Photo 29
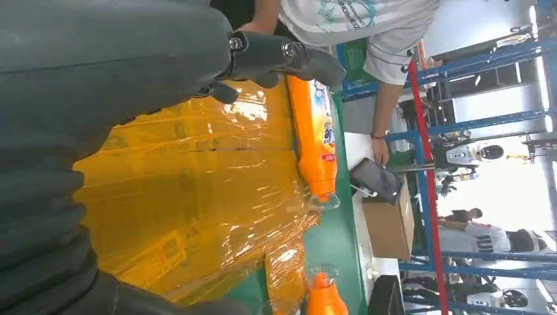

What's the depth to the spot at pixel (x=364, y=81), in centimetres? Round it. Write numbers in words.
two hundred fifty centimetres
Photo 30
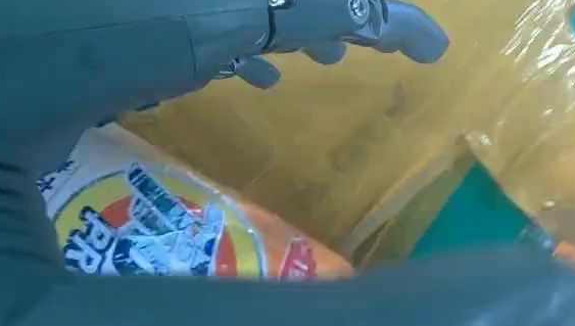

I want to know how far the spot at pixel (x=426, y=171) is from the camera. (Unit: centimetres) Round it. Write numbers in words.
twenty-one centimetres
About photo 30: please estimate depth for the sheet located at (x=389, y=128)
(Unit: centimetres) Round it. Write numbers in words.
twenty-two centimetres
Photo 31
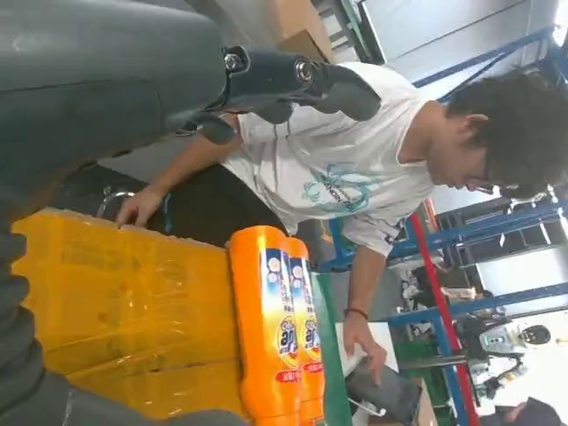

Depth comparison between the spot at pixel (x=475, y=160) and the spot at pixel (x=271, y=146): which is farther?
the spot at pixel (x=271, y=146)
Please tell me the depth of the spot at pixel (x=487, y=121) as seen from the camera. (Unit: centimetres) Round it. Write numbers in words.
fifty-nine centimetres
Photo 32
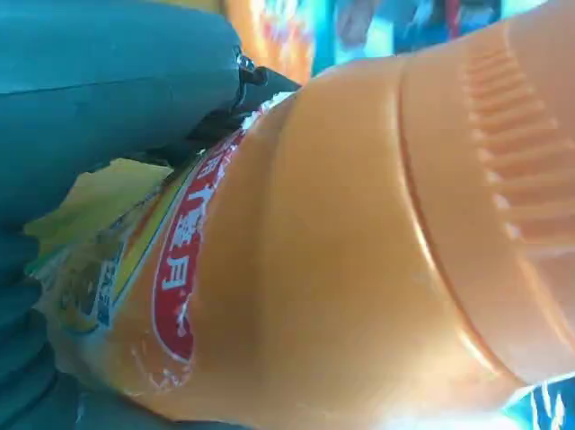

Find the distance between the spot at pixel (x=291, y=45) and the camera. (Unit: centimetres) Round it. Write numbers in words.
forty-nine centimetres
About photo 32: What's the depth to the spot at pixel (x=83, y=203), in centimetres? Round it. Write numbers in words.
thirty-three centimetres
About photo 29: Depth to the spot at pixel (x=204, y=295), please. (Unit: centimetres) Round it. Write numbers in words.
thirty-two centimetres
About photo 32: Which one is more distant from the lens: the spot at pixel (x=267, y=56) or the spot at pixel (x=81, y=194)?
the spot at pixel (x=267, y=56)
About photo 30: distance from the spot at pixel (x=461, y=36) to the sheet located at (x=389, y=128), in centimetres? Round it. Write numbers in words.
six centimetres
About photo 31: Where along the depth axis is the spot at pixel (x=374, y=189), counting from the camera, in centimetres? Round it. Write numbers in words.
seventy-five centimetres
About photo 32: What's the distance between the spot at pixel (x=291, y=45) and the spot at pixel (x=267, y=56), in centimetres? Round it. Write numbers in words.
seven centimetres
